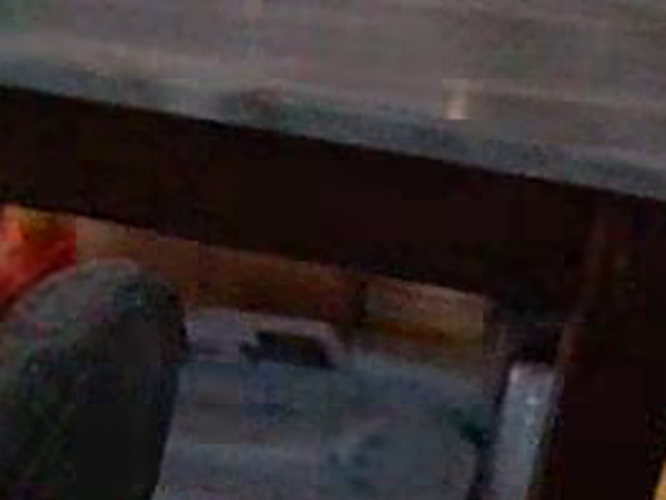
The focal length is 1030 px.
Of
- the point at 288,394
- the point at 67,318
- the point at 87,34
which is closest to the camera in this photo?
the point at 67,318

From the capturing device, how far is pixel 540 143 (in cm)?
43.7

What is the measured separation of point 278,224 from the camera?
0.493 metres

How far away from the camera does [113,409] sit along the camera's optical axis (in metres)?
0.083

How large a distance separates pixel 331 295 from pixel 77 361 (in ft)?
3.089

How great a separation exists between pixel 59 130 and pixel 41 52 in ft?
0.121

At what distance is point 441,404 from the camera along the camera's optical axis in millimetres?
1007

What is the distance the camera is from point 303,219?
1.600 feet

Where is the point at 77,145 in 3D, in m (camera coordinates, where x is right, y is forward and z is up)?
(-0.118, 0.489, 0.048)

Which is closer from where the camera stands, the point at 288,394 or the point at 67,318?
the point at 67,318

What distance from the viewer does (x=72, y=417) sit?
75mm

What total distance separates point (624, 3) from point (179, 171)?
1.204 ft

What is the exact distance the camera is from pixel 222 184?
484mm

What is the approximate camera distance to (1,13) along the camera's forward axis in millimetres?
516

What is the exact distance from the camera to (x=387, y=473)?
36.49 inches

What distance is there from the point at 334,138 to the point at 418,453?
551 mm

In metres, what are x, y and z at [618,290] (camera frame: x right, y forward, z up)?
(0.133, 0.472, -0.019)

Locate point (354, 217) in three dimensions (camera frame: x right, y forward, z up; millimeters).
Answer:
(11, 480, 16)

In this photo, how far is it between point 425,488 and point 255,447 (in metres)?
0.157

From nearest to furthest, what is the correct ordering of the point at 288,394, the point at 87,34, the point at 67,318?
the point at 67,318 < the point at 87,34 < the point at 288,394

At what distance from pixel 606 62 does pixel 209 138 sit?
0.757ft
